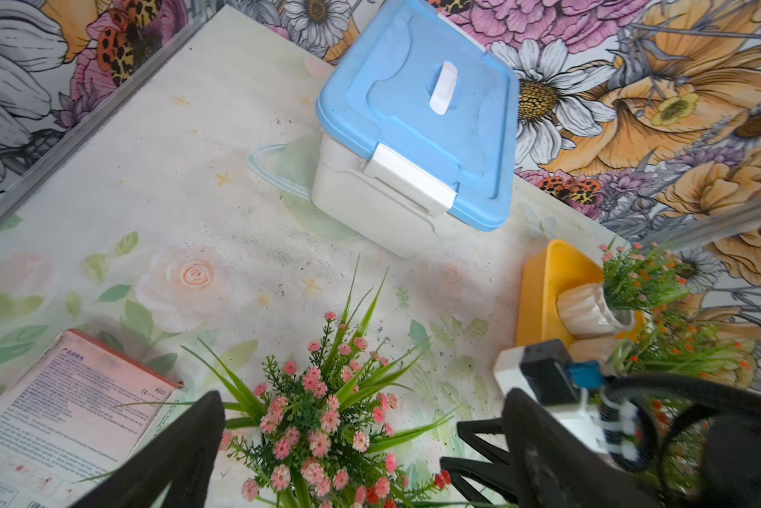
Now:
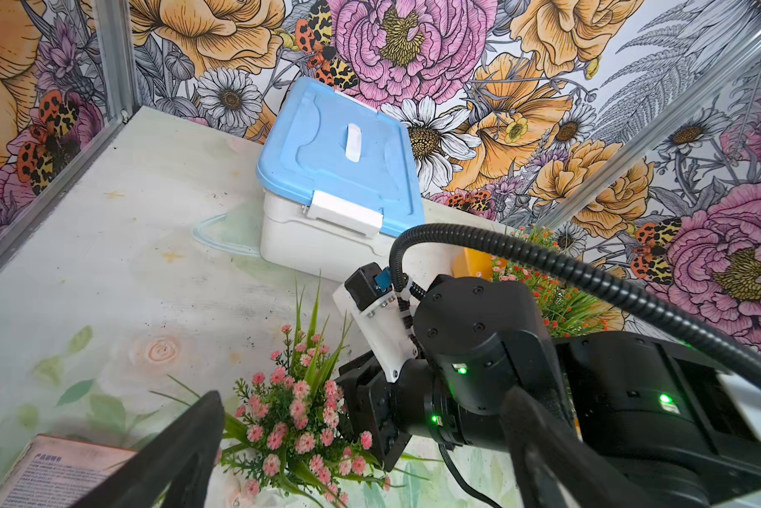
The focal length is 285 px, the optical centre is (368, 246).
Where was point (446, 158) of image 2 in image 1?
[558, 129]
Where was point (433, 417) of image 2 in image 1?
moved
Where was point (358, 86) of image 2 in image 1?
[470, 12]
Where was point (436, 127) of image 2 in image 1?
[558, 85]
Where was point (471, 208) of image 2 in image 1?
[569, 198]
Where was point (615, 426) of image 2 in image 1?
moved
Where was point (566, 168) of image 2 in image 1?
[730, 177]
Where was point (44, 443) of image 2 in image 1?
[71, 340]
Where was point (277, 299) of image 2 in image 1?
[317, 251]
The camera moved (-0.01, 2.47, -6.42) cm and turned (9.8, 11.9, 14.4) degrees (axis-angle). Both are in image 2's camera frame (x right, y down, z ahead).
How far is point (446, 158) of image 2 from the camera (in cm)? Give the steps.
In image 1: (558, 129)
Lens distortion: small
Without the rotation = (558, 129) rotated by (-9.8, -11.9, -14.4) degrees = (451, 161)
Parallax in x = 451 − 446 = 5 px, too small to triangulate
Depth by eye ≈ 78.1 cm
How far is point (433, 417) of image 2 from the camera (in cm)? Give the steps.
In image 1: it moved, so can't triangulate
Depth by eye ≈ 21.0 cm
